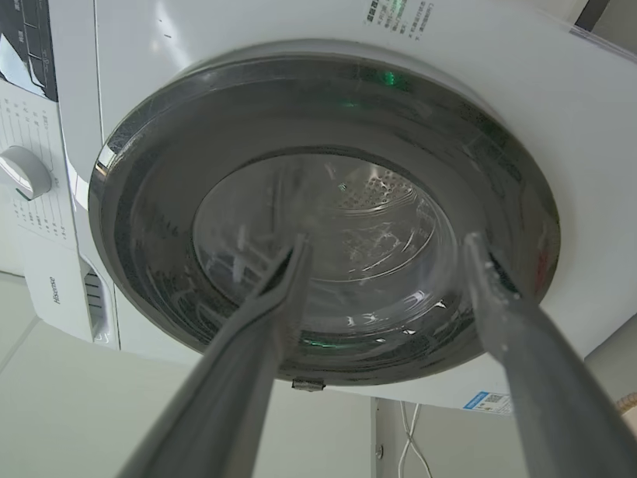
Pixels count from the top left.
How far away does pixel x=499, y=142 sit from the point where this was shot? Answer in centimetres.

The estimated depth of pixel x=499, y=142 from the camera is 29.7 centimetres.

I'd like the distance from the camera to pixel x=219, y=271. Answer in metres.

In camera coordinates, pixel x=219, y=271 has a depth of 0.497 metres.

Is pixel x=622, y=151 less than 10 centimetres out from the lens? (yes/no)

no

